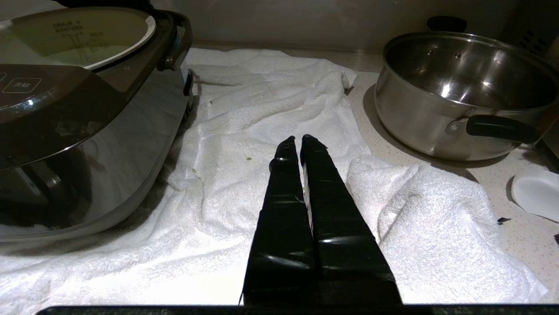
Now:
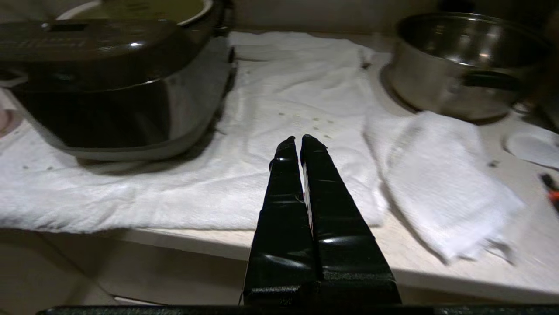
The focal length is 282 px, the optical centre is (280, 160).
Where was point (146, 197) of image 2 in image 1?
[66, 292]
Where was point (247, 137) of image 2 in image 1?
[205, 194]
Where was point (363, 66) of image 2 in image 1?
[345, 91]
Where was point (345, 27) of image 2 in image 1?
[325, 44]
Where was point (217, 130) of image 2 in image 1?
[169, 184]
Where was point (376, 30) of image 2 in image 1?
[359, 47]
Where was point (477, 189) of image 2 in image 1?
[491, 278]
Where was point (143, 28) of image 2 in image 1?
[33, 81]
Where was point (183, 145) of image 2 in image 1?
[115, 220]
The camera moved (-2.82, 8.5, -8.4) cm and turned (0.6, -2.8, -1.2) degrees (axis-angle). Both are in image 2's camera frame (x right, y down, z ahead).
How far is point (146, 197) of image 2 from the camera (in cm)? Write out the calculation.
Match in image 1: (66, 292)
Lens distortion: small
With the camera's turn undone = (66, 292) rotated by (-0.6, 2.8, 1.2) degrees = (83, 287)
Parallax in y = 287 − 197 = 90 px
Pixels from centre = 287 − 160 = 127 px
Depth = (focal length × move down − pixels from centre × move ahead) / parallax = (282 × 8.5 − 127 × (-8.4)) / 90 = (2397 − (-1066.8)) / 90 = 3463.8 / 90 = 38.5 cm
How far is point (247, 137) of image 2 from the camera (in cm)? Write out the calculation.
Match in image 1: (205, 194)
Lens distortion: small
With the camera's turn undone = (205, 194) rotated by (-0.6, 2.8, 1.2) degrees = (219, 195)
Parallax in y = 195 − 137 = 58 px
Pixels from centre = 195 − 160 = 35 px
Depth = (focal length × move down − pixels from centre × move ahead) / parallax = (282 × 8.5 − 35 × (-8.4)) / 58 = (2397 − (-294)) / 58 = 2691 / 58 = 46.4 cm
